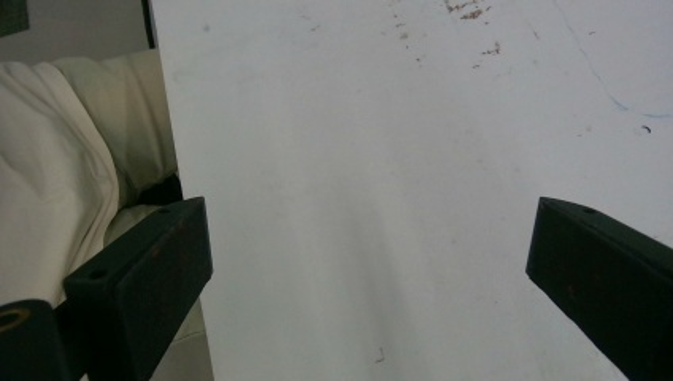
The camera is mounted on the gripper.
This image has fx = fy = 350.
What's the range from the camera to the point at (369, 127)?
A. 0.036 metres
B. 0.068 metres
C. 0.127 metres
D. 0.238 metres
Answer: D
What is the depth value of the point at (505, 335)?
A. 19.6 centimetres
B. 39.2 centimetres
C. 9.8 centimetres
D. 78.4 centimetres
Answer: A
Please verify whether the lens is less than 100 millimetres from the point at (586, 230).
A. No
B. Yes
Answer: B
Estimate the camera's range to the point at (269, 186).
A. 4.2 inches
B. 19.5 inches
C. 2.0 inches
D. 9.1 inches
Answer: D
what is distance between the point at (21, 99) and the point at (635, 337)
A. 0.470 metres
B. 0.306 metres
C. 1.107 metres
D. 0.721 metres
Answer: A
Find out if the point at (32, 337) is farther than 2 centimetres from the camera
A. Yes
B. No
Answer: A
